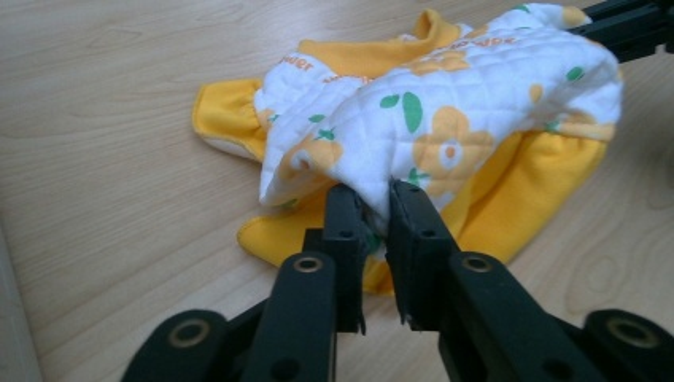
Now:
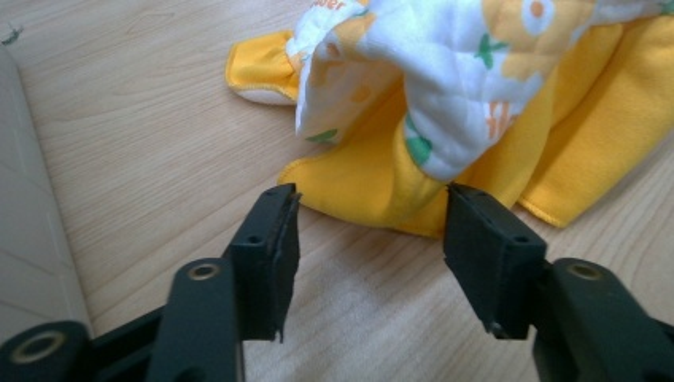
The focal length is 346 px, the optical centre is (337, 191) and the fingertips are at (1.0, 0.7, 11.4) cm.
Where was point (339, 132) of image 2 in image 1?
[297, 201]
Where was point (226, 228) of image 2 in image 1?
[183, 269]
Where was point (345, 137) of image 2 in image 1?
[301, 203]
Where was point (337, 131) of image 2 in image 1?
[296, 200]
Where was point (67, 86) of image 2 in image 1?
[18, 98]
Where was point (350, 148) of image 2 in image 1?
[304, 213]
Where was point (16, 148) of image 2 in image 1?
out of view
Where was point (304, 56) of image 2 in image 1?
[271, 115]
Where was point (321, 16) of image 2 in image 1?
[290, 74]
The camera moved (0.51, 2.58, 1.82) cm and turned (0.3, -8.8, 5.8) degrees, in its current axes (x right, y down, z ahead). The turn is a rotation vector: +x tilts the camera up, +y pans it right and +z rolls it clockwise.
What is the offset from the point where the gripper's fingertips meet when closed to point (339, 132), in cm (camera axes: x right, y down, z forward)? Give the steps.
Match in image 1: (297, 201)
Lens distortion: small
Without the rotation = (297, 201) rotated by (-0.3, 8.8, -5.8) degrees = (352, 204)
Shift in y = 204 - 132 = 72 px
Pixels from centre = 204 - 191 = 13 px
Depth = (focal length · move down - pixels from centre · move ahead) / shift = (346 · 2.58 - 13 · 1.82) / 72 = (892.68 - 23.66) / 72 = 869.02 / 72 = 12.1 cm
Right of the camera = (x - centre x) · depth / focal length = (339 - 337) · 12.1 / 346 = 0.1 cm
Down from the camera = (y - centre y) · depth / focal length = (132 - 191) · 12.1 / 346 = -2.1 cm
From the fingertips = (right, down, depth) - fingertips = (0.1, -2.1, 12.1) - (1.0, 0.7, 11.4) = (-0.9, -2.8, 0.7) cm
If I closed now, would that point be between the fingertips? no
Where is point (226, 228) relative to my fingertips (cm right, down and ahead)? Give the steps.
Match in image 1: (183, 269)
Lens distortion: small
Without the rotation = (183, 269) rotated by (-0.3, 8.8, -5.8) degrees = (251, 279)
Shift in y = 279 - 228 = 51 px
Pixels from centre = 279 - 191 = 88 px
Depth = (focal length · move down - pixels from centre · move ahead) / shift = (346 · 2.58 - 88 · 1.82) / 51 = (892.68 - 160.16) / 51 = 732.52 / 51 = 14.4 cm
Right of the camera = (x - centre x) · depth / focal length = (226 - 337) · 14.4 / 346 = -4.6 cm
Down from the camera = (y - centre y) · depth / focal length = (228 - 191) · 14.4 / 346 = 1.5 cm
From the fingertips = (right, down, depth) - fingertips = (-4.6, 1.5, 14.4) - (1.0, 0.7, 11.4) = (-5.6, 0.8, 3.0) cm
If I closed now, would that point be between the fingertips? no
